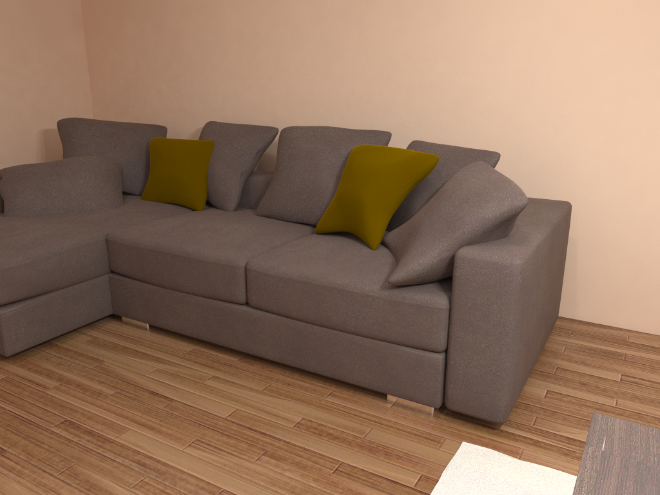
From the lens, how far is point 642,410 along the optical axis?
2501mm

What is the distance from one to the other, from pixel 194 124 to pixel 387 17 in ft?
6.01

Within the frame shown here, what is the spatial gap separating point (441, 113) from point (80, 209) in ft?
7.62

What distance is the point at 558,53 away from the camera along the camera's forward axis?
3.16 metres

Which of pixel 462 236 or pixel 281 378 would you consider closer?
pixel 462 236

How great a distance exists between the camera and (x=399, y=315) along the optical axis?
2.38m

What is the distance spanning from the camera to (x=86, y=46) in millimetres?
5017

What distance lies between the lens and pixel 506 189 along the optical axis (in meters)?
2.26

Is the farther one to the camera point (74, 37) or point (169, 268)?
point (74, 37)

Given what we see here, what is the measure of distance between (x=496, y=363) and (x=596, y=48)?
1901 mm

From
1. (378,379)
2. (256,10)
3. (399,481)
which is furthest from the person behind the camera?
(256,10)

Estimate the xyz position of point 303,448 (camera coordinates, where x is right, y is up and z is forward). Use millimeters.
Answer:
(-102, -786, 2239)

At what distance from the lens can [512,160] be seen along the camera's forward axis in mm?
3422

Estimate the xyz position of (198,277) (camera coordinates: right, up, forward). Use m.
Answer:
(-0.67, -0.15, 2.92)

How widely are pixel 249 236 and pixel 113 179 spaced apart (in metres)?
1.30

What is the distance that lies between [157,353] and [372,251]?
1.26 meters

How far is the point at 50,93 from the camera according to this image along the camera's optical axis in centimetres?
480

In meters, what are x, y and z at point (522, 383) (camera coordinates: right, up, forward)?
(0.84, -0.59, 2.48)

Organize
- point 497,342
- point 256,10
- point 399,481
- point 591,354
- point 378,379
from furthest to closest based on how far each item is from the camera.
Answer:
point 256,10, point 591,354, point 378,379, point 497,342, point 399,481

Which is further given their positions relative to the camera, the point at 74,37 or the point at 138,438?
the point at 74,37

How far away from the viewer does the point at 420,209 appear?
2.69 meters

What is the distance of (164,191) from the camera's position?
387 cm

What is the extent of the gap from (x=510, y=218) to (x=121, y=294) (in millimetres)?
2215
